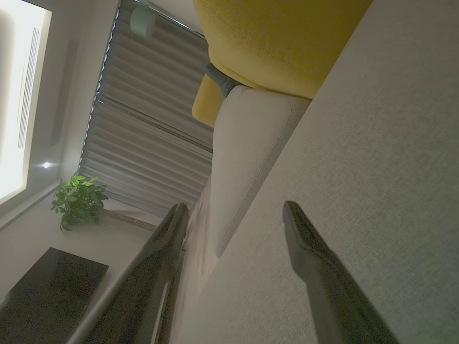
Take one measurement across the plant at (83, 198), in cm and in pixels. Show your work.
Real size ≈ 73.4 cm
Opposite edges: (51, 208), (103, 193)
Apparent size = √((103 - 51)² + (208 - 193)²) = 54 px
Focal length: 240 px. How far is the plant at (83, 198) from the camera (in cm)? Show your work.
Distance from the camera = focal length · real size / apparent size = 240 · 73.4 / 54 = 326.2 cm
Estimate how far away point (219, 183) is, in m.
0.945
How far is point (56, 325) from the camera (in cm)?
218.2
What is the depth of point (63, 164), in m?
3.931
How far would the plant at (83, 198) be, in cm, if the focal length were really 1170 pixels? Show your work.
Distance from the camera = focal length · real size / apparent size = 1170 · 73.4 / 54 = 1590.3 cm
